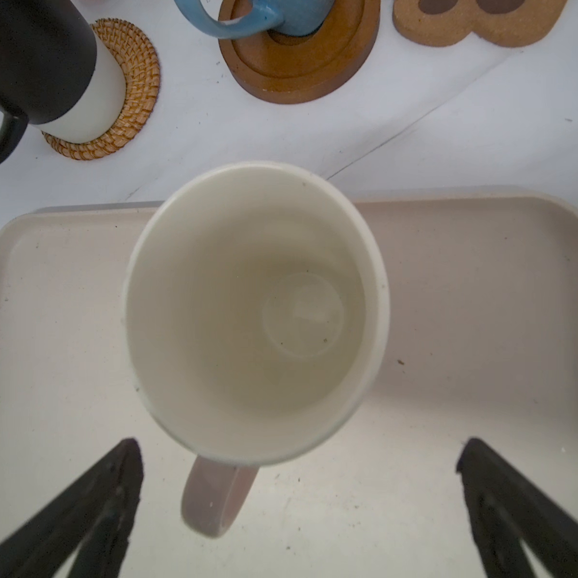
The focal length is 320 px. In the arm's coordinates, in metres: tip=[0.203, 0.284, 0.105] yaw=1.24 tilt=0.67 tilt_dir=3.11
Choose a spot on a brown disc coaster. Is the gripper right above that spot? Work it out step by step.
Brown disc coaster: at (285, 69)
Where the gripper would land: (293, 458)
Offset right in the image ≈ -0.024 m
Offset up in the image ≈ 0.192 m
Image right, in the arm's axes = (cos(yaw), sin(yaw)) = (cos(1.24), sin(1.24)) = (0.325, 0.946)
Image up, in the arm's axes = (-sin(yaw), cos(yaw)) = (-0.946, 0.325)
Move = offset right × image right + offset up × image up = -0.024 × (0.325, 0.946) + 0.192 × (-0.946, 0.325) = (-0.189, 0.040) m
Target = tip + move = (0.203, 0.284) + (-0.189, 0.040) = (0.014, 0.324) m
Length of the move = √((-0.189)² + 0.040²) = 0.193 m
Lined up (within 0.02 m)? 0.193 ≥ 0.02, so no
